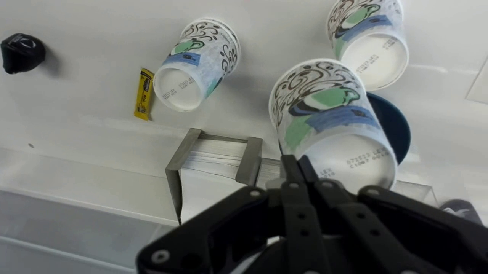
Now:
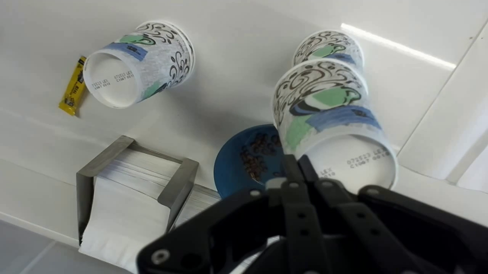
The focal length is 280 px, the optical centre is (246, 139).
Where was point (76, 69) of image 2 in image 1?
[140, 81]
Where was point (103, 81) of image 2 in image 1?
[171, 91]
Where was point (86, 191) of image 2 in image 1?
[175, 182]
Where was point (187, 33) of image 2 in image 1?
[227, 23]
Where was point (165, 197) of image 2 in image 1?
[241, 176]
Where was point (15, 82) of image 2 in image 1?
[96, 103]
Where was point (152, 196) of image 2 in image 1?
[230, 176]
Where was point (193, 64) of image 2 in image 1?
[239, 50]
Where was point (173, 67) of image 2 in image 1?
[224, 61]
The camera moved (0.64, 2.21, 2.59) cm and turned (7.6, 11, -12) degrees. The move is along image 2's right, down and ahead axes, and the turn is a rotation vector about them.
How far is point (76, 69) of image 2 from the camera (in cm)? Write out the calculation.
Same point in image 1: (140, 81)
Lens distortion: small
Without the rotation = (140, 81) rotated by (-7.6, -11, 12) degrees = (89, 87)
Parallax in y = 87 - 69 = 18 px
Pixels from centre = 87 - 139 = -52 px
Depth = (focal length × move down - pixels from centre × move ahead) / parallax = (280 × 2.21 - (-52) × 2.59) / 18 = (618.8 - (-134.68)) / 18 = 753.48 / 18 = 41.9 cm
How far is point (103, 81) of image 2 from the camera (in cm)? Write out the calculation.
Same point in image 1: (171, 91)
Lens distortion: small
Without the rotation = (171, 91) rotated by (-7.6, -11, 12) degrees = (121, 105)
Parallax in y = 105 - 81 = 24 px
Pixels from centre = 105 - 139 = -34 px
Depth = (focal length × move down - pixels from centre × move ahead) / parallax = (280 × 2.21 - (-34) × 2.59) / 24 = (618.8 - (-88.06)) / 24 = 706.86 / 24 = 29.5 cm
